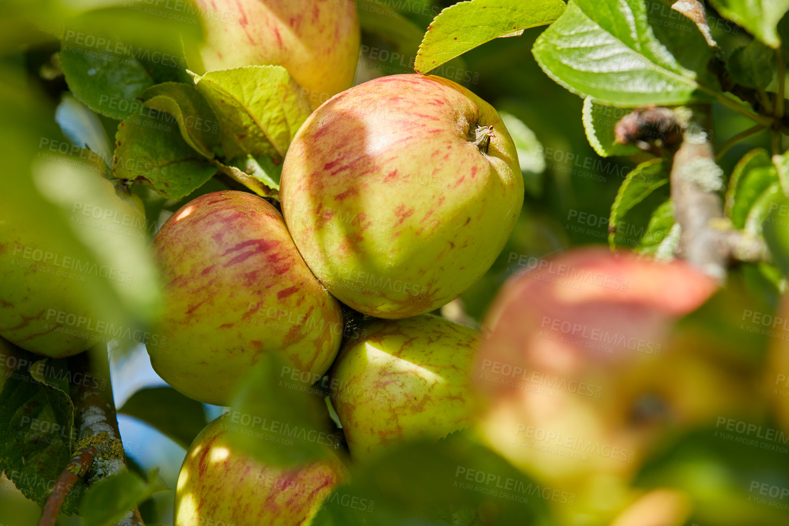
Input: Would you mind estimating how wide the shaded leaf at (278, 417) is? Use centimetres. Leave out the unit.
Output: 3.1
Input: Judging by the image, how wide do you think the apple at (595, 369) is? Use centimetres. Leave out the unit.
Output: 7.0
Input: Which one is closer up, the apple at (595, 369) or the green leaf at (624, 48)?
Output: apple
